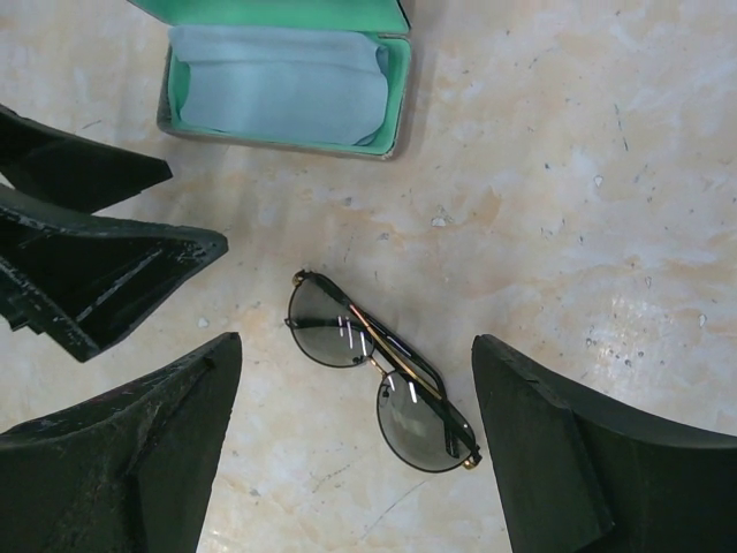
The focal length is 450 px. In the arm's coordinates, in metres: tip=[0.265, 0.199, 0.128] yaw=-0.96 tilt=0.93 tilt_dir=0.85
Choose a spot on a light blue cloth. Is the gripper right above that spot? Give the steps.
Light blue cloth: pixel (270, 83)
Spot straight below the gripper: (421, 320)
Offset right in the image: about -0.091 m
Offset up in the image: about 0.143 m
Image right, in the arm's axes = (cos(yaw), sin(yaw)) = (cos(-0.96), sin(-0.96)) = (0.574, -0.819)
Image up, in the arm's axes = (-sin(yaw), cos(yaw)) = (0.819, 0.574)
Move = offset right * image right + offset up * image up = -0.091 * (0.574, -0.819) + 0.143 * (0.819, 0.574) = (0.065, 0.157) m
Target = tip + move = (0.265, 0.199) + (0.065, 0.157) = (0.330, 0.356) m
Distance to move = sqrt(0.065^2 + 0.157^2) = 0.170 m
Lined up (within 0.02 m)? 0.170 >= 0.02, so no
